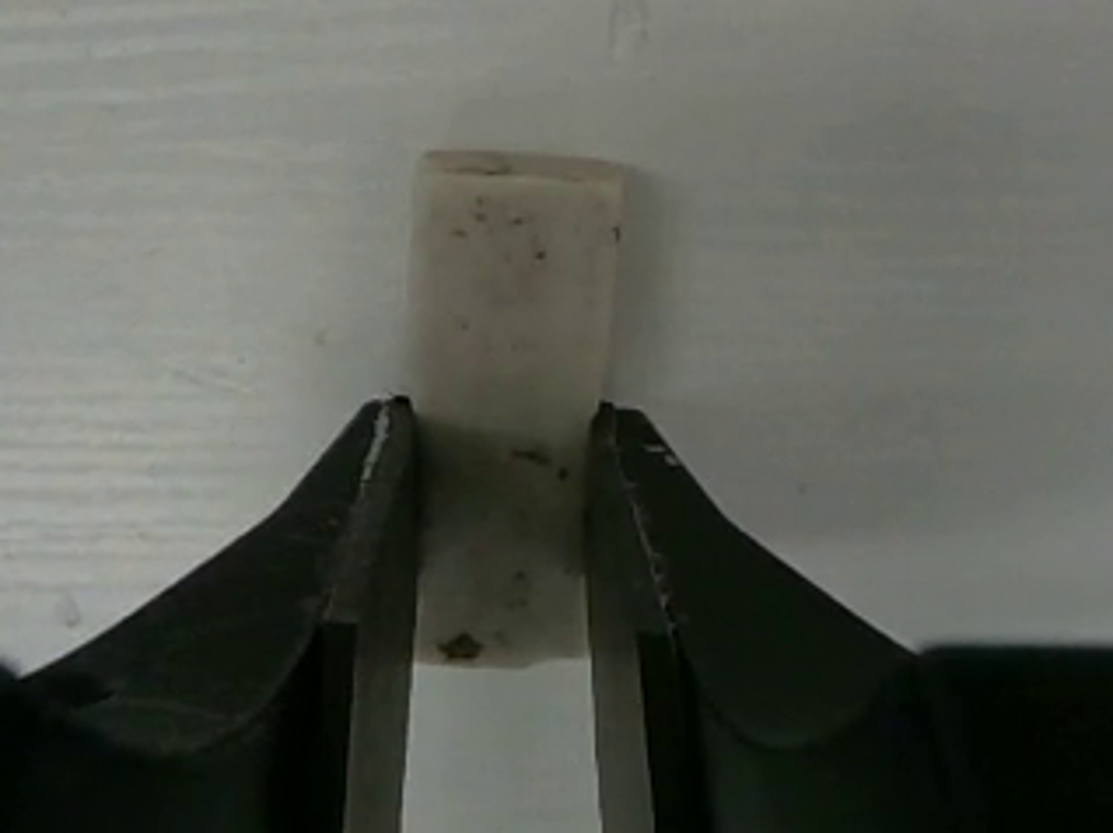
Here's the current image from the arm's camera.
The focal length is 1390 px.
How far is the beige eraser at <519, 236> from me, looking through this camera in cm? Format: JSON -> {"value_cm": 13.6}
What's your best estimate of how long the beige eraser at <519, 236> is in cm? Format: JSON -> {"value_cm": 5.4}
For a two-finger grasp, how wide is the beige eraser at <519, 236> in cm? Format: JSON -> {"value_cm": 1.8}
